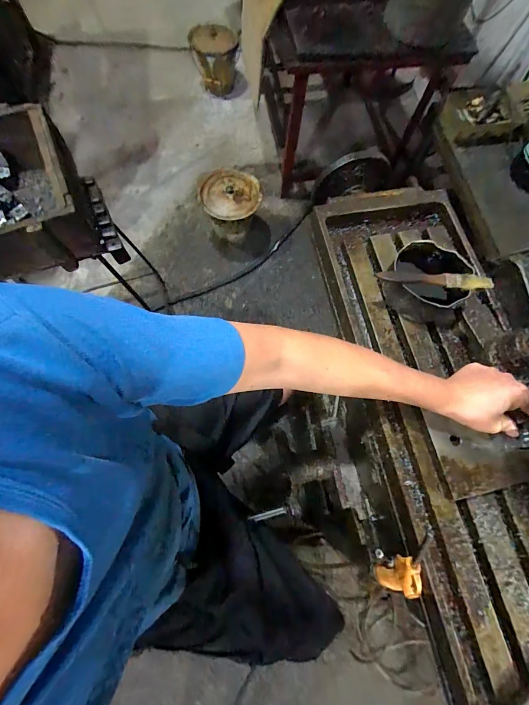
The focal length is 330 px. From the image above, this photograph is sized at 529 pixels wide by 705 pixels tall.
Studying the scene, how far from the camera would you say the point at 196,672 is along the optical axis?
46.59 inches

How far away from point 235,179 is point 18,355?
4.436ft

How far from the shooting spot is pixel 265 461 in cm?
127.9

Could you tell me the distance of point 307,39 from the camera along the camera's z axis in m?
1.146

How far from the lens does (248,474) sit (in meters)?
1.264

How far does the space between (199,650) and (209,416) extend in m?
0.352

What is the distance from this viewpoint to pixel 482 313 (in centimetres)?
45.9

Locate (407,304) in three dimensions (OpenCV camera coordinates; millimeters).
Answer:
(203, -71, 467)

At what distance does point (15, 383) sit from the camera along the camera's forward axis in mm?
183

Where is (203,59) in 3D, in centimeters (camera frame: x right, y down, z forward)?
(-31.6, -153.9, 164.9)

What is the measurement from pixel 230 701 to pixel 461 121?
2.134 m

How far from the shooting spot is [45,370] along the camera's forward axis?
19.3 centimetres

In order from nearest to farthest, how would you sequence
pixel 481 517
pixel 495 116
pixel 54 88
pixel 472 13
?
pixel 481 517, pixel 495 116, pixel 472 13, pixel 54 88

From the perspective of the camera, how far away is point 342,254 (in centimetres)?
54.2

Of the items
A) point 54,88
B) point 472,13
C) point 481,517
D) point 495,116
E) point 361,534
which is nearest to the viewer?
point 481,517

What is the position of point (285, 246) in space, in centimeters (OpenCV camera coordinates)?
(10.5, -53.2, 161.6)

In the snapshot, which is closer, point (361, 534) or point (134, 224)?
point (361, 534)

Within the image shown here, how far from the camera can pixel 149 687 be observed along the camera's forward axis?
3.804 ft

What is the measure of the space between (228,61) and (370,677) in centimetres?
260.0

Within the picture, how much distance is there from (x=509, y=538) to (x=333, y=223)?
1.660ft

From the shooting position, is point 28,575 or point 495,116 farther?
point 495,116

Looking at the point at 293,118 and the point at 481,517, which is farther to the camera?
the point at 293,118

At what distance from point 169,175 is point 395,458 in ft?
6.485
